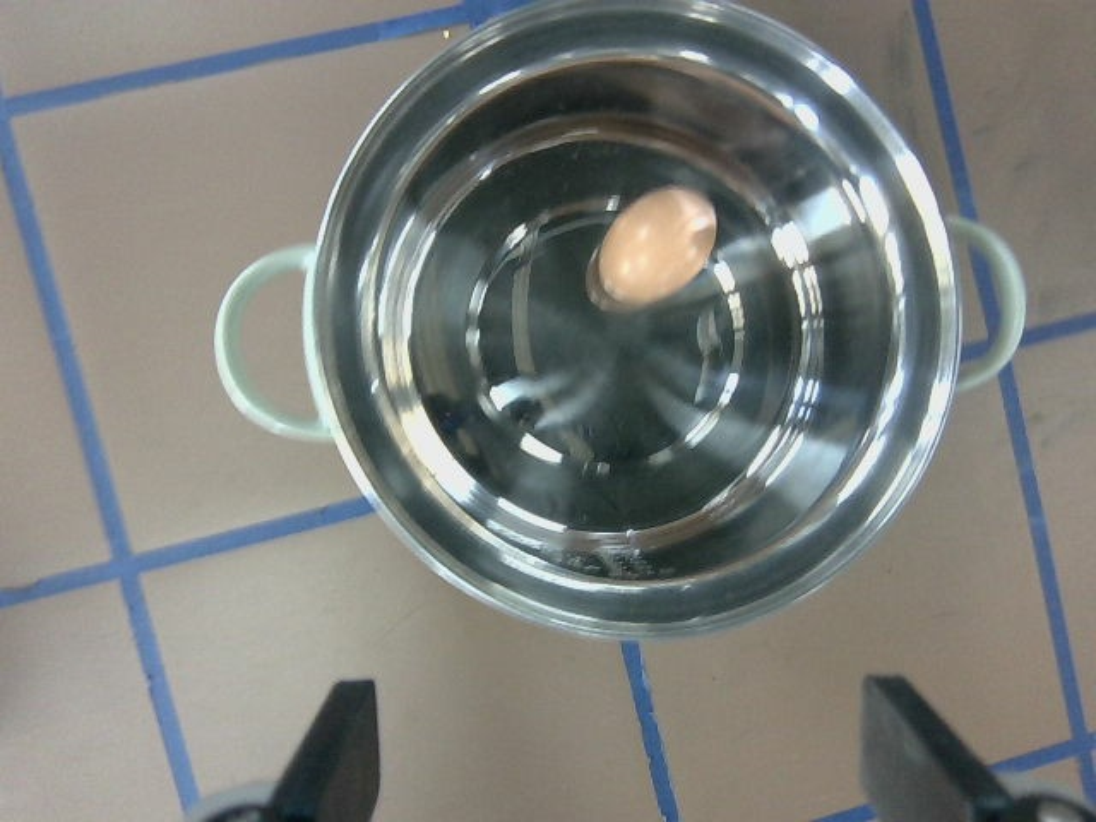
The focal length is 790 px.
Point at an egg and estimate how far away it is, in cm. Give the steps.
Pixel: (660, 240)
Opposite edges: (607, 295), (705, 197)
Size in the image = √((705 − 607)² + (295 − 197)²) = 139 px
Actual size ≈ 6.0 cm
Depth = focal length × actual size / size in the image = 790 × 6.0 / 139 = 34.1 cm
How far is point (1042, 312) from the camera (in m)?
0.448
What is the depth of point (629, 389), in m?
0.392
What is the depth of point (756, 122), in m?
0.323
